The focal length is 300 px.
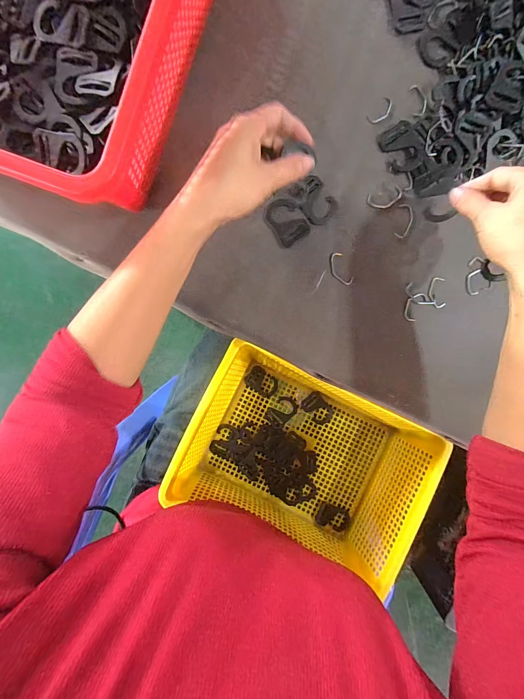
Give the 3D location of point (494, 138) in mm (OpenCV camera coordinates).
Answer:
(242, -219, 316)

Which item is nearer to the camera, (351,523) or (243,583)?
(243,583)

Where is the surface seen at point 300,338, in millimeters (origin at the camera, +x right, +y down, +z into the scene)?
(44, -12, 346)

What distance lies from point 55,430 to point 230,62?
0.40 meters

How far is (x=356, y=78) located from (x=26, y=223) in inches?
15.54

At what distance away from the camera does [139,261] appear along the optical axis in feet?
0.79

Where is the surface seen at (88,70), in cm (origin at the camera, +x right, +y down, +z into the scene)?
(-15.7, -25.2, 27.5)

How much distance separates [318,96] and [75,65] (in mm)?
240

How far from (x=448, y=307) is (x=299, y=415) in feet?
0.83

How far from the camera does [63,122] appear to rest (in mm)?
273

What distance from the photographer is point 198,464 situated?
46.2 cm

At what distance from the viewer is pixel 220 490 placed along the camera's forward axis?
434 mm

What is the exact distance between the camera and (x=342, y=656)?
6.87 inches

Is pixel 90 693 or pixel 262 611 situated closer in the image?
pixel 90 693

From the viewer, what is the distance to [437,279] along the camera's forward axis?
1.114 ft

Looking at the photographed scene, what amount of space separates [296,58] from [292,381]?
397mm

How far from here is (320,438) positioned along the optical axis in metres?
0.48

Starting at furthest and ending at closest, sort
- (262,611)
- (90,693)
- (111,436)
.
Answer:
(111,436), (262,611), (90,693)

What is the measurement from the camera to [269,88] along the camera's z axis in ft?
1.08

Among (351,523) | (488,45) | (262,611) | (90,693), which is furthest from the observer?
(351,523)

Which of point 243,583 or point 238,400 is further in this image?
point 238,400

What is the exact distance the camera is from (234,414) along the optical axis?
0.48 metres

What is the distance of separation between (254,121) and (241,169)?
0.133 ft
